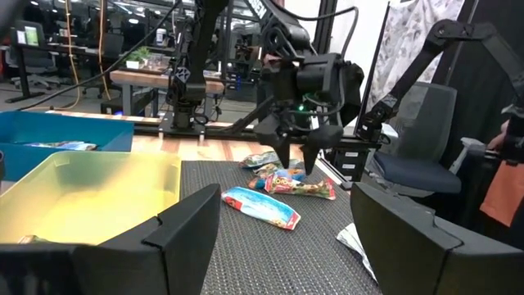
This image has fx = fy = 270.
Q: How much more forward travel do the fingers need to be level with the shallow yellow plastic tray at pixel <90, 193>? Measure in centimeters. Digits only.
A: 27.7
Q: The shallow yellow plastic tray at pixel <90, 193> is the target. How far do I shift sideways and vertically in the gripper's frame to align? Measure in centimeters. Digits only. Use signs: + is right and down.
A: -29.0, 15.5
